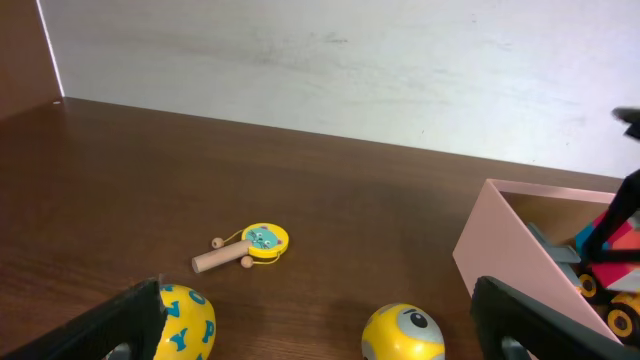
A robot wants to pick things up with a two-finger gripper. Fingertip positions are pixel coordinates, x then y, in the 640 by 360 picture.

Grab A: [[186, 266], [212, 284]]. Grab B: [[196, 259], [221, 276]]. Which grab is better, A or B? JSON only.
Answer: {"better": "B", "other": "off_balance"}

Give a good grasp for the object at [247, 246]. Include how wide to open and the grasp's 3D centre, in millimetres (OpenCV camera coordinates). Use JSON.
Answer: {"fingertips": [[237, 230], [245, 275]], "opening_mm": 66, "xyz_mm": [-82, 72, 333]}

